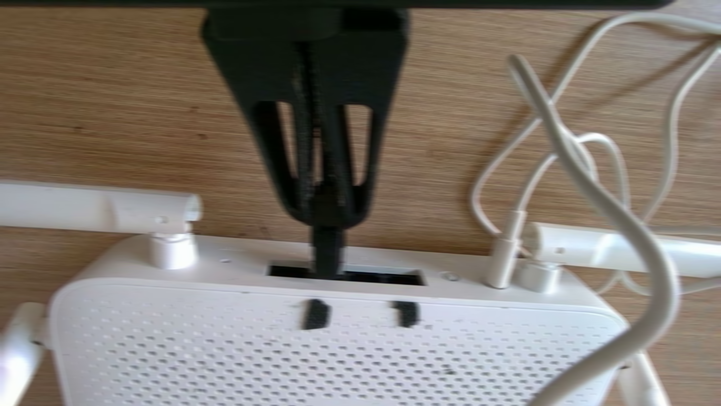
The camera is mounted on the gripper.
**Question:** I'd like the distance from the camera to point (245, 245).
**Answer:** 14.8 cm.

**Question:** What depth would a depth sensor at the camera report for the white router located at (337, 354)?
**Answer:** 12.6 cm.

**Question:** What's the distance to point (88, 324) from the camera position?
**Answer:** 11.7 cm.

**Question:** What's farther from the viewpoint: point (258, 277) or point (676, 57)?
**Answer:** Point (676, 57).

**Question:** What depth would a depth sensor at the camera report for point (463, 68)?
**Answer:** 14.5 cm.

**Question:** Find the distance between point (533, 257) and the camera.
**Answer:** 13.6 cm.

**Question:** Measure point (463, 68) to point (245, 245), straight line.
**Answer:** 11.3 cm.

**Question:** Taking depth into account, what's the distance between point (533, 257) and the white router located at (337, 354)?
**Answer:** 8.0 cm.

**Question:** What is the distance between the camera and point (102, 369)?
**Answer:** 12.1 cm.

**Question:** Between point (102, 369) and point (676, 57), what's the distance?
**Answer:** 25.2 cm.

